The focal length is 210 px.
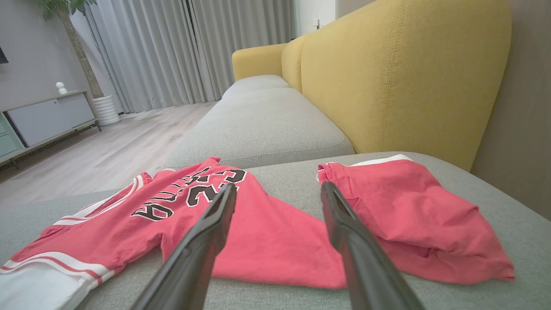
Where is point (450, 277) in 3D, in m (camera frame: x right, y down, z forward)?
(0.153, 0.091, 0.180)

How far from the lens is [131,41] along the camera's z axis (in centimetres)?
297.9

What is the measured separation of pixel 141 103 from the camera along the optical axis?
3379 mm

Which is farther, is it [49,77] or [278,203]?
[49,77]

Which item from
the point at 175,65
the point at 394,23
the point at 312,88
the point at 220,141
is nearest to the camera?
the point at 394,23

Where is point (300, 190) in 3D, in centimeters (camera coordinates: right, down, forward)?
(3.7, 2.7, 32.7)

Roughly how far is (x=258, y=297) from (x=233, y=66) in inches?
110.49

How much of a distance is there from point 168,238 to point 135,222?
8.1 centimetres

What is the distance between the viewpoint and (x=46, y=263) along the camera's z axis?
225mm

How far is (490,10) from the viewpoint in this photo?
40.4 centimetres

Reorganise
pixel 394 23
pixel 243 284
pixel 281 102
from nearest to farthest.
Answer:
pixel 243 284 < pixel 394 23 < pixel 281 102

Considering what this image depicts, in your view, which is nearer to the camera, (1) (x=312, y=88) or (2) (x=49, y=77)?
(1) (x=312, y=88)

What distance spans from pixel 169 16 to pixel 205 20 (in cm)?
48.8

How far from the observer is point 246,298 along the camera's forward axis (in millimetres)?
186

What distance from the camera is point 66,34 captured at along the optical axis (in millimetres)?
2441

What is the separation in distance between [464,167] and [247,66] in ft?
8.10

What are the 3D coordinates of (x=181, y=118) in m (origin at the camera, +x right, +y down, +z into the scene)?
(-1.167, -0.669, 2.598)

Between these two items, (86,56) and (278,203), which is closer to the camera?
(278,203)

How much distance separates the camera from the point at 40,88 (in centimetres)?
210.3

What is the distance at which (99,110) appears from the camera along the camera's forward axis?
264.3 cm

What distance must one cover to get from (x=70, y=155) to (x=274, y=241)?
2.48 meters

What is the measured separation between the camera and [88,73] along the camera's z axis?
8.331 ft

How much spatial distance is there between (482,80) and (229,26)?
336.3cm
